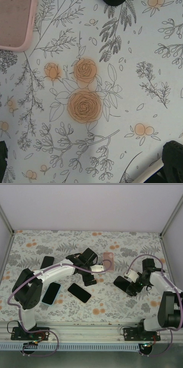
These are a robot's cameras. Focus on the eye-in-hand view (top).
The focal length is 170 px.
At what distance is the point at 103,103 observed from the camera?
0.186 m

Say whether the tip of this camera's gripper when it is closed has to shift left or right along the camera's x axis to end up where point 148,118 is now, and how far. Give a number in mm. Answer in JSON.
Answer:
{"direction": "right", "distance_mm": 65}

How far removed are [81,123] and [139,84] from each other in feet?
0.255

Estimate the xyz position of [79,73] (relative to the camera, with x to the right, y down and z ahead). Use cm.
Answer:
(-1.4, -2.1, 18.9)

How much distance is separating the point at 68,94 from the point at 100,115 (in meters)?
0.044

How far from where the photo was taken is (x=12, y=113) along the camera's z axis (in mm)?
199

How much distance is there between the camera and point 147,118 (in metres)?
0.180

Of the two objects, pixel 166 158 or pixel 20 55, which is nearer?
pixel 166 158

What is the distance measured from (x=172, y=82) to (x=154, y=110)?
35mm

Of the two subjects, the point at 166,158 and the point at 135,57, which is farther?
the point at 135,57

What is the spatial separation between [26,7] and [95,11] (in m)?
0.083

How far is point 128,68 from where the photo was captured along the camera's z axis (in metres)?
0.183

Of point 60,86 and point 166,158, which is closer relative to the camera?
point 166,158

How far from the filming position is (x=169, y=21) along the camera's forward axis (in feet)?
0.585

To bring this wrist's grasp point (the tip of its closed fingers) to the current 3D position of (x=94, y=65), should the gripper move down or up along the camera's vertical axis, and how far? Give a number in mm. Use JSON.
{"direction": "up", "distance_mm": 63}

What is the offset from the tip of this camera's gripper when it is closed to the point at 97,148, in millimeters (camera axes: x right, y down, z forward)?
(11, 29, 91)

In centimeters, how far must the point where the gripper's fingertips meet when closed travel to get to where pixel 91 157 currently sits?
10.1

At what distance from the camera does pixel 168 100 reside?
0.585 ft

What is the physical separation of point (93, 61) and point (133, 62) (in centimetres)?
4.3

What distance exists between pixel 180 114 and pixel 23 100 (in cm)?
17.7

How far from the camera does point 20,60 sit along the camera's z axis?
7.79 inches

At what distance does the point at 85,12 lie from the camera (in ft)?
0.620

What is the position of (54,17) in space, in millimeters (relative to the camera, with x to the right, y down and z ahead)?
(-44, -88, 193)

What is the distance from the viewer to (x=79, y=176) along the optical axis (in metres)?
0.188

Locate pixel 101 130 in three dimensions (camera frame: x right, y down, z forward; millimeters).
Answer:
(11, 43, 186)
